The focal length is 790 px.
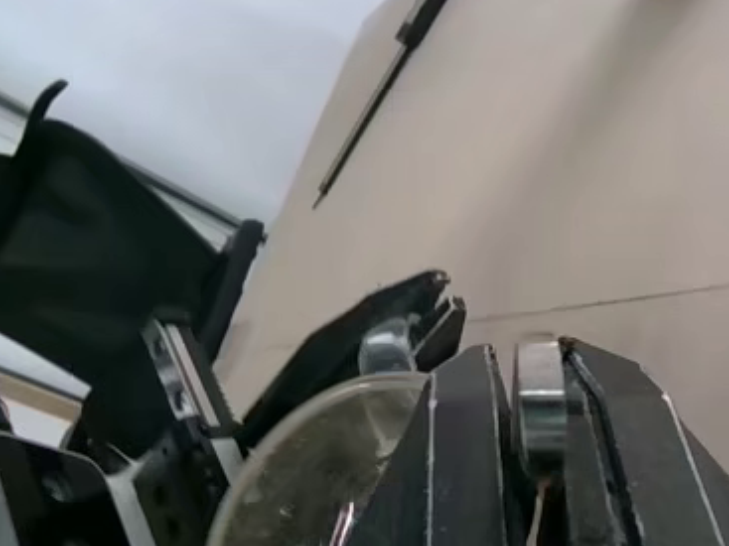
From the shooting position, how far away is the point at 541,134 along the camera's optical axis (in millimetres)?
395

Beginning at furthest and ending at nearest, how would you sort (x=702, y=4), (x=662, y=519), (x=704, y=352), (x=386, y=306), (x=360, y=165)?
(x=360, y=165)
(x=702, y=4)
(x=704, y=352)
(x=386, y=306)
(x=662, y=519)

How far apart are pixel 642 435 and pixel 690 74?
0.930 feet

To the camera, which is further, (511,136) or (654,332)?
(511,136)

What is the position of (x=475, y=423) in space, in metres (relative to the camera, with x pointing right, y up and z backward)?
(0.011, -0.015, -0.075)

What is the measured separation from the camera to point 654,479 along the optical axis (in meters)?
0.065

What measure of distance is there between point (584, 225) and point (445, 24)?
1.071ft

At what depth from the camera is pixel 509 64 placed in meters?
0.465

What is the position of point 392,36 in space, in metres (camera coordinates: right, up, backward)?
(0.026, 0.209, -0.706)

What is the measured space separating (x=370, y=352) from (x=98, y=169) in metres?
0.917

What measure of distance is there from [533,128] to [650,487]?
360 millimetres

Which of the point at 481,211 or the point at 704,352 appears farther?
the point at 481,211

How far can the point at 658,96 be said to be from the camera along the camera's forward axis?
1.071 feet

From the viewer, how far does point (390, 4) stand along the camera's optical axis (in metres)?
0.756

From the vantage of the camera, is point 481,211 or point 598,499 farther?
point 481,211

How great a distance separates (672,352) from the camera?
253 millimetres

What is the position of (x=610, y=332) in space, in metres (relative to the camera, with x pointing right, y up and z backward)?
(0.092, -0.022, -0.284)

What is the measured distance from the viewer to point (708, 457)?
68 mm

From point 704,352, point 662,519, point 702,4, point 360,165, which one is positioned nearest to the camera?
point 662,519

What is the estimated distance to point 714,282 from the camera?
0.824 feet

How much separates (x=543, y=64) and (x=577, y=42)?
0.96 inches

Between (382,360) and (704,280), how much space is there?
13.9cm

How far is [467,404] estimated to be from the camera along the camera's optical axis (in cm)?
7.9
